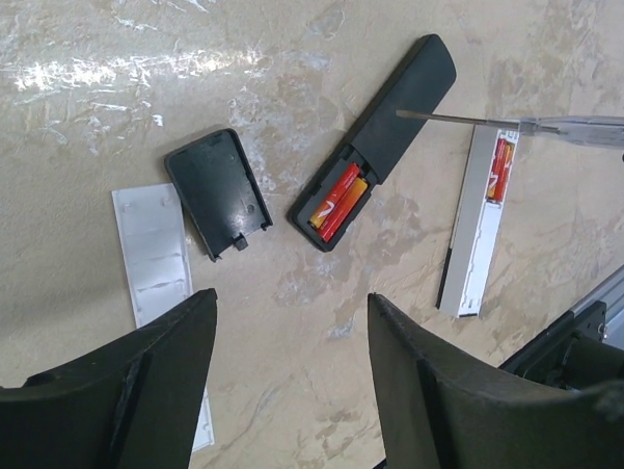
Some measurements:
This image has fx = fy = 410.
Q: If you measured from the camera, would the surface at (81, 408) or the surface at (434, 183) be closer?
A: the surface at (81, 408)
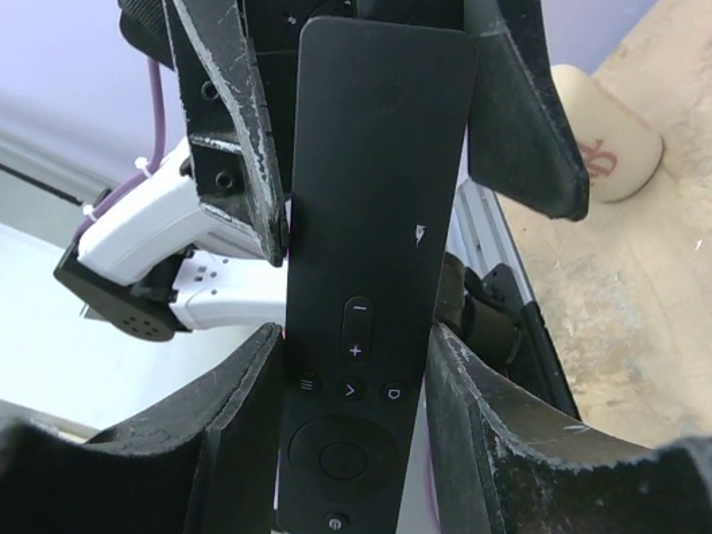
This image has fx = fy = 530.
Q: If you measured from the camera, would the surface at (523, 35) or the surface at (610, 0) be closer?
A: the surface at (523, 35)
